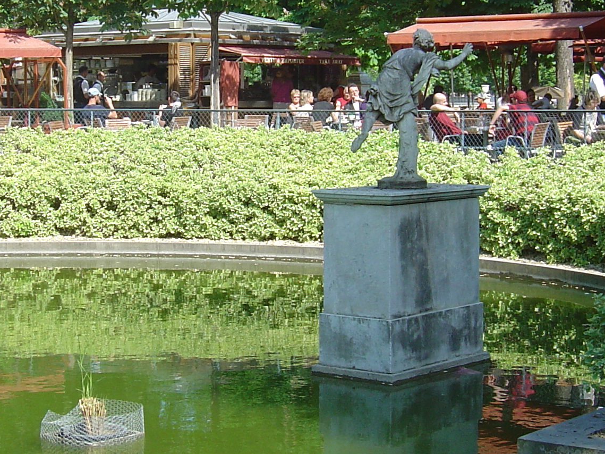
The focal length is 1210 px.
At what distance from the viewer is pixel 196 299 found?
1411 centimetres

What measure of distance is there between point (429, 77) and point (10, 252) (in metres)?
9.14

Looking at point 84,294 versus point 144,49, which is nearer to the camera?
point 84,294

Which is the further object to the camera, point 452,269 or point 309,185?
point 309,185

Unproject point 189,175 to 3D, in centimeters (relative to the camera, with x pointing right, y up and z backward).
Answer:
(-171, 79, -1828)

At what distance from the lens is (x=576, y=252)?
50.9ft

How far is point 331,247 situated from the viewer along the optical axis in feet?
33.4

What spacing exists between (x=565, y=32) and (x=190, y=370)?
50.4 ft

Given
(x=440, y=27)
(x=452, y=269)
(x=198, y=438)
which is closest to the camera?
(x=198, y=438)

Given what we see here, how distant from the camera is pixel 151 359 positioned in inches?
435

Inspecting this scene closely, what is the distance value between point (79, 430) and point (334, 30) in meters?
28.4

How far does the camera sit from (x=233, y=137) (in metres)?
19.0

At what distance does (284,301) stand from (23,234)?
586 cm

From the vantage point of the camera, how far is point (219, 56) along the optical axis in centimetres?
3688

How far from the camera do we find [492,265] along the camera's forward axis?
15.7 m

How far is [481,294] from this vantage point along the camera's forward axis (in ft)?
47.3

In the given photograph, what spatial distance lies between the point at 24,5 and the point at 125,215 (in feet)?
51.0

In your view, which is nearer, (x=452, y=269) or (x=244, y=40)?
(x=452, y=269)

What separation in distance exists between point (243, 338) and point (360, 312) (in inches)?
87.2

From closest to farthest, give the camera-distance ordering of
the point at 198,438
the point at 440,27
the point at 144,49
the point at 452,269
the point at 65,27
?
the point at 198,438
the point at 452,269
the point at 440,27
the point at 65,27
the point at 144,49

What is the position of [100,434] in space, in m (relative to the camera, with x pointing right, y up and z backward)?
(-1.41, -1.44, -8.44)

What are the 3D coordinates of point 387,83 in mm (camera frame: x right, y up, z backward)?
(716, 1217, -10247)

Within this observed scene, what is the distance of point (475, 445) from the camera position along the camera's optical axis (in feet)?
28.0
